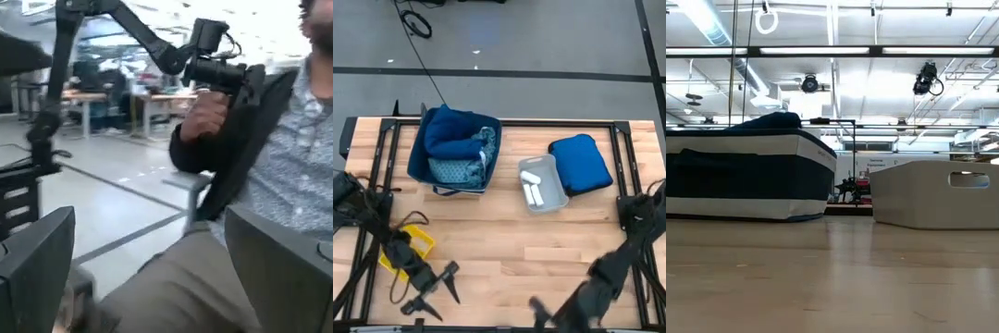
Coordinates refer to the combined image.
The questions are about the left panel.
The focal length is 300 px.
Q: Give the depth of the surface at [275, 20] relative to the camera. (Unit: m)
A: Depth: 4.474 m.
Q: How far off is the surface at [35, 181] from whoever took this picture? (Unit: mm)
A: Around 684 mm.
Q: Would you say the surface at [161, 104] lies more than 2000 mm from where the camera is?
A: yes
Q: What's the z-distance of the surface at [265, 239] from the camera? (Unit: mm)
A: Roughly 84 mm from the viewpoint.
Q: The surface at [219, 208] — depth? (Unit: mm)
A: Looks like 730 mm.
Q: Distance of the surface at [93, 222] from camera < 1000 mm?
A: no
